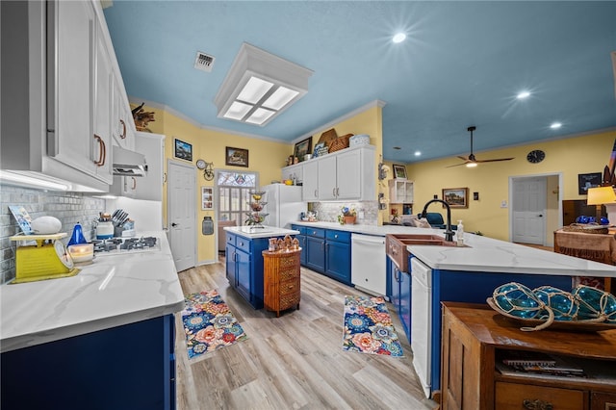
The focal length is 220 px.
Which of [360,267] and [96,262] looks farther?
[360,267]

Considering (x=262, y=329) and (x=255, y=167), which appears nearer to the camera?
(x=262, y=329)

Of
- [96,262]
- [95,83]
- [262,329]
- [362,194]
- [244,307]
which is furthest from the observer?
[362,194]

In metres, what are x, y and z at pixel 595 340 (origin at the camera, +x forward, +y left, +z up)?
(0.90, -1.19, -0.56)

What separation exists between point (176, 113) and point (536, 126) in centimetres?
723

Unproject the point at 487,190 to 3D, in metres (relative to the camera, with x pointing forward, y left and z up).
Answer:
(6.65, -5.45, 0.45)

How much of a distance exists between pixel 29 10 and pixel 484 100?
4.72 meters

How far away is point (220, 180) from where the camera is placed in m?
5.21

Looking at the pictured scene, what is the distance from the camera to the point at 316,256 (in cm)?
392

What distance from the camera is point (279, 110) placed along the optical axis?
3.19m

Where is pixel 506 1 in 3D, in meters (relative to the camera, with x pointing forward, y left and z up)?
(1.75, -1.59, 1.63)

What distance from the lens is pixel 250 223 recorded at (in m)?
2.88

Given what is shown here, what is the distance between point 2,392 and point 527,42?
4.04m

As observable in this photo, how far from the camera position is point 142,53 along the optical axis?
8.02 feet

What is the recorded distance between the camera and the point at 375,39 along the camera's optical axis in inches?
86.3

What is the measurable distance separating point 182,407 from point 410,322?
1673 millimetres

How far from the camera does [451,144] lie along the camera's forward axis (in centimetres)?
611

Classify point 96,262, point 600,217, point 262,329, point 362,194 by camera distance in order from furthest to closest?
1. point 600,217
2. point 362,194
3. point 262,329
4. point 96,262

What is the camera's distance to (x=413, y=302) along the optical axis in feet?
5.43

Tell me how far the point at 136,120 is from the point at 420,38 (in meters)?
3.94

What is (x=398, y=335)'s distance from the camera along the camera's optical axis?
209 cm

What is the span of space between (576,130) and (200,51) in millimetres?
7519

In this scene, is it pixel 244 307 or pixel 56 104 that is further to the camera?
pixel 244 307
